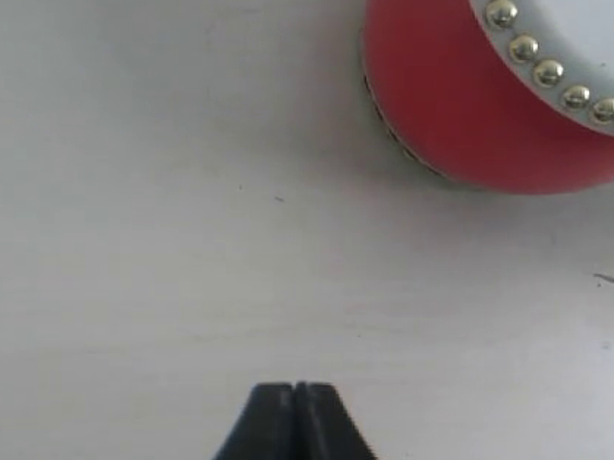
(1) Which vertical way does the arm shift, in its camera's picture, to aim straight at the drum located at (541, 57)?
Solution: up
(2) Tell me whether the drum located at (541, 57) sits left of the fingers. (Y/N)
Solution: N
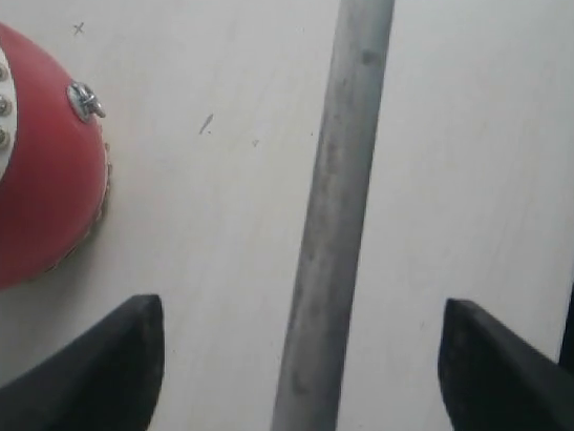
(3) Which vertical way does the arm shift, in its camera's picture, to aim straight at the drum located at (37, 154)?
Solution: up
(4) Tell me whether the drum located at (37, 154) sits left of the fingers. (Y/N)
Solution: Y
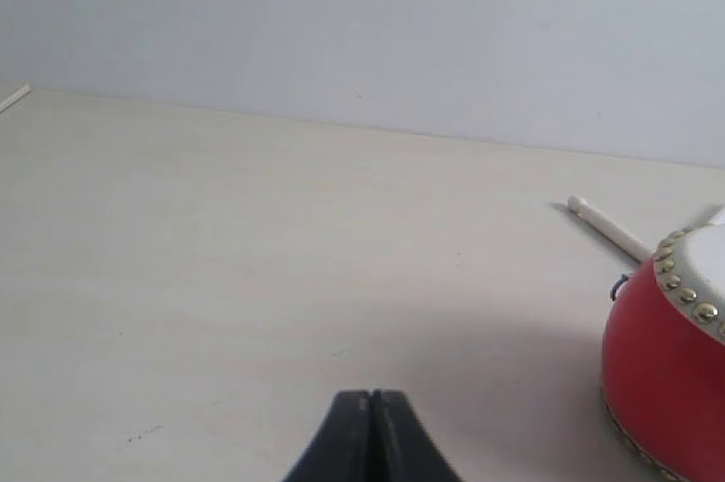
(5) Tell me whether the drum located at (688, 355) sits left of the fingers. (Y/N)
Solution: N
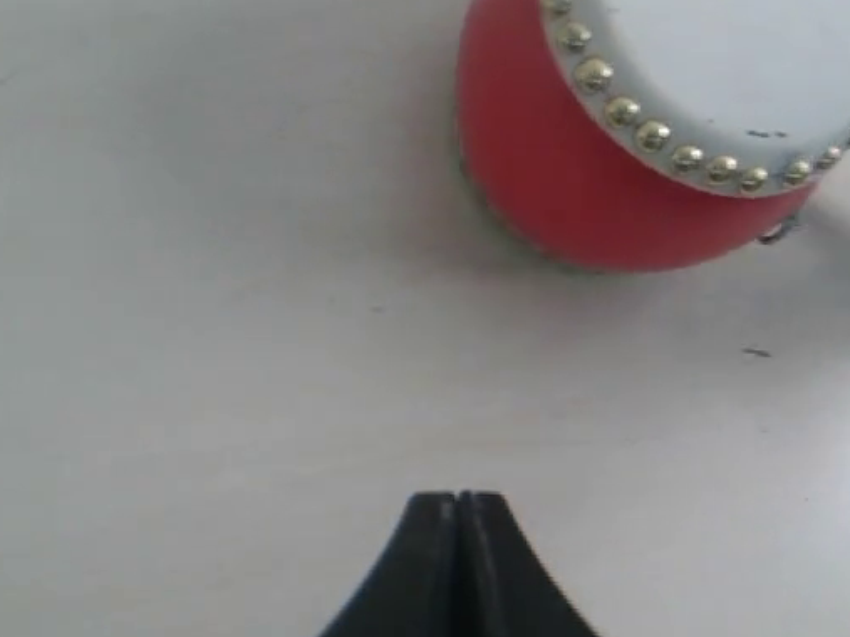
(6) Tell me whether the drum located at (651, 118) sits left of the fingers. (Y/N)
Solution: N
